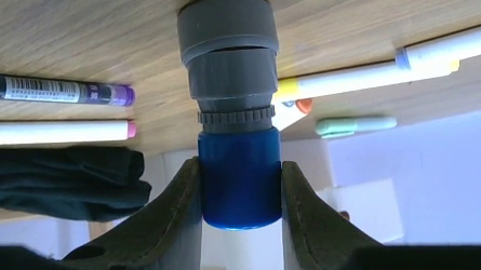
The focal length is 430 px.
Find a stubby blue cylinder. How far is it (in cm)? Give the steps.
Pixel: (241, 162)
Endpoints: (238, 133), (244, 228)
Size in pixels = sqrt((244 - 238)^2 + (228 - 133)^2) = 95 px
True size: about 3.0 cm
Distance = focal length * true size / size in pixels = 430 * 3.0 / 95 = 13.6 cm
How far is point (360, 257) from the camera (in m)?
0.037
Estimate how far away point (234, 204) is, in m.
0.132
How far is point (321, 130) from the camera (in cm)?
44.1
